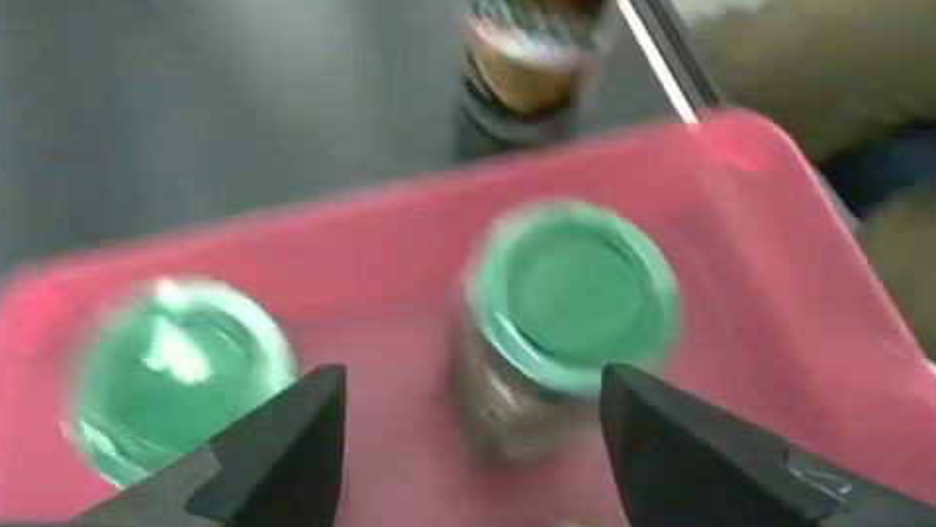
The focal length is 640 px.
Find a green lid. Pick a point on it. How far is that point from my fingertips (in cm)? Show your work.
Where the fingertips would meet: at (477, 389), depth: about 11.0 cm
Green lid: at (188, 361), depth: about 13.5 cm
Ahead = object depth - fingertip depth = 13.5 - 11.0 = 2.5 cm
Right of the fingertips: about -5.9 cm
Down from the fingertips: about -0.1 cm
Straight-line distance = sqrt(ahead^2 + right^2 + down^2) = sqrt(2.5^2 + (-5.9)^2 + (-0.1)^2) = 6.4 cm
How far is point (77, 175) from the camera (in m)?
0.28
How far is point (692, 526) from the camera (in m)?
0.08
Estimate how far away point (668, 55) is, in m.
0.31
